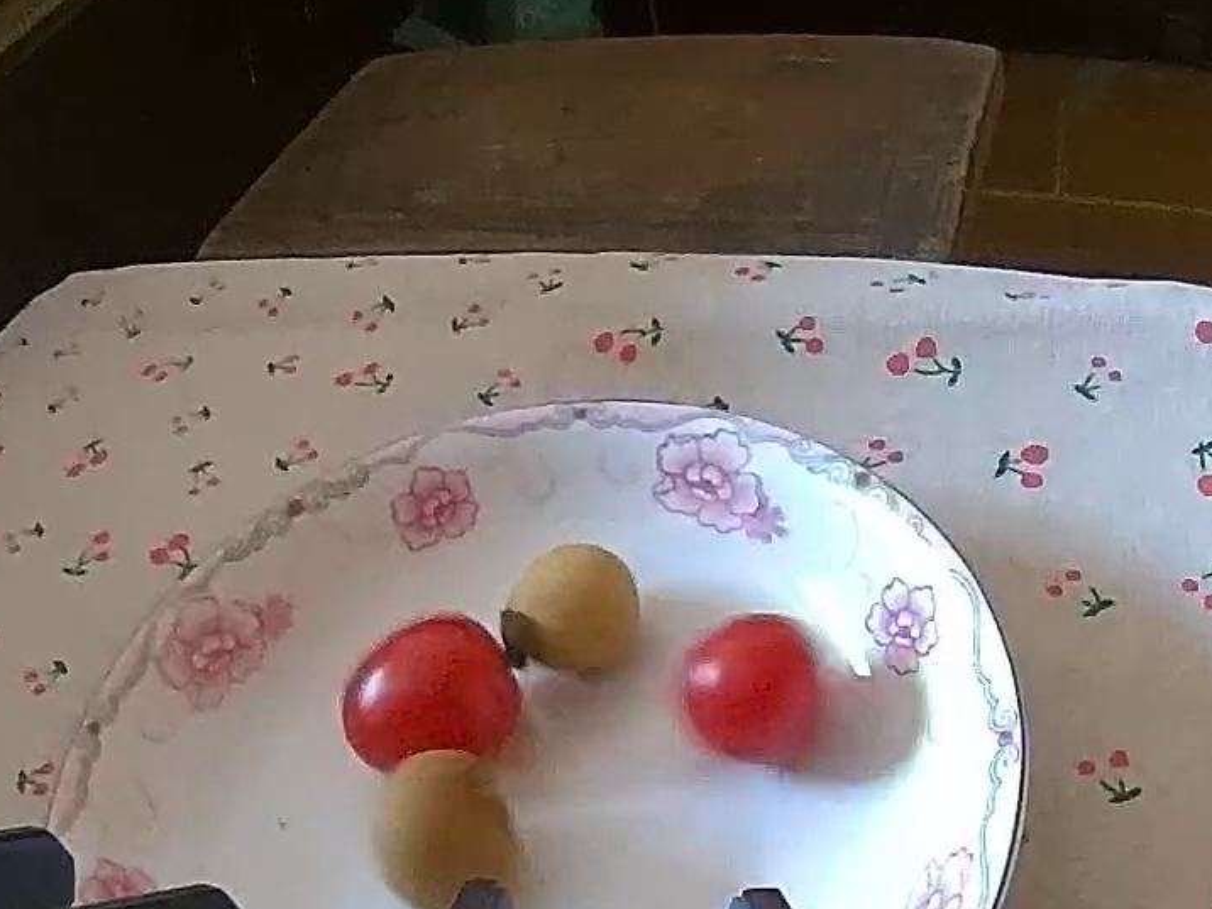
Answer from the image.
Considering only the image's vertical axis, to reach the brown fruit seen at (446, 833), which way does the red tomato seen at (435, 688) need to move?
Down.
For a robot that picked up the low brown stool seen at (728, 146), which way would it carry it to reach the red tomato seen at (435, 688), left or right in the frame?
Left.
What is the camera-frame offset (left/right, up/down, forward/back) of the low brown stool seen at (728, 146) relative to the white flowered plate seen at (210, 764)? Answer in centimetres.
Right: 12.5 centimetres, up: 19.3 centimetres and forward: 15.0 centimetres.
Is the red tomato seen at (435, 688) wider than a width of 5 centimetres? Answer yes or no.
No.
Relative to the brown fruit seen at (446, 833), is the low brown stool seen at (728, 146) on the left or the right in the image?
Right.
